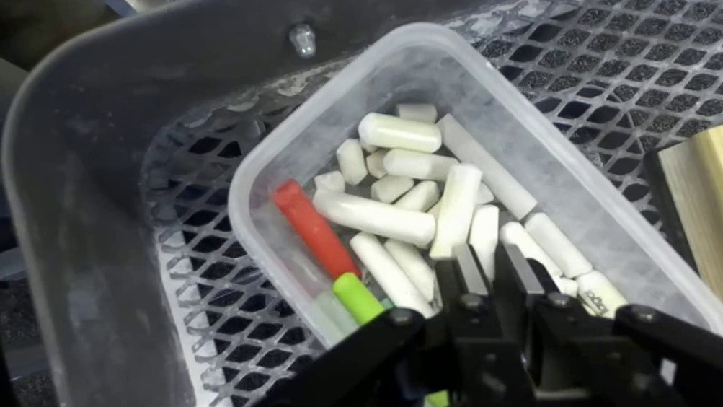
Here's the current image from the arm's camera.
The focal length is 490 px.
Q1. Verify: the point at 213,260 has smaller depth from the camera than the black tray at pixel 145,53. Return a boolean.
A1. false

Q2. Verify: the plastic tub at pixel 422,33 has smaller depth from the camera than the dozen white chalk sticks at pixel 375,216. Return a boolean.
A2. true

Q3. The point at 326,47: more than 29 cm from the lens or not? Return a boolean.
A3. false

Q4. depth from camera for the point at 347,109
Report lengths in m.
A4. The point at 347,109 sits about 0.161 m away.

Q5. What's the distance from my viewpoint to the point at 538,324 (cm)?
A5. About 12.0 cm from the camera.

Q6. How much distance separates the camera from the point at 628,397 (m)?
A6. The camera is 0.082 m from the point at 628,397.

